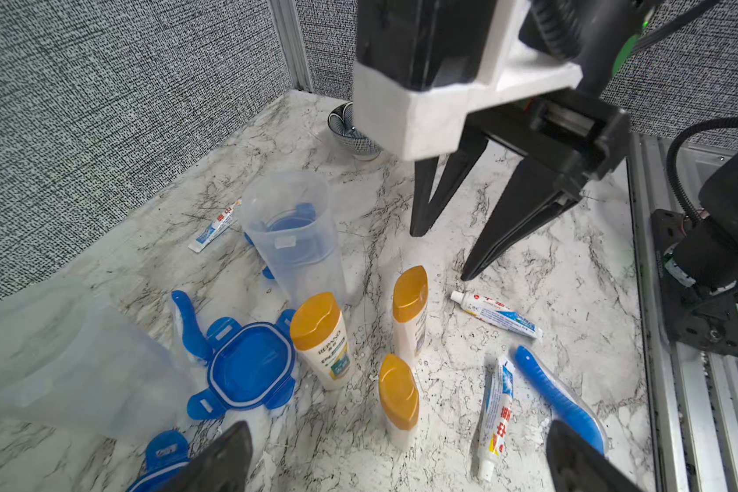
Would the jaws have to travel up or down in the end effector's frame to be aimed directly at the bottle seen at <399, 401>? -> Down.
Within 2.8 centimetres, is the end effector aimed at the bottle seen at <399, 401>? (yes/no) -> No
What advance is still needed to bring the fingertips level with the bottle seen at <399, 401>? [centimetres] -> Approximately 6 centimetres.
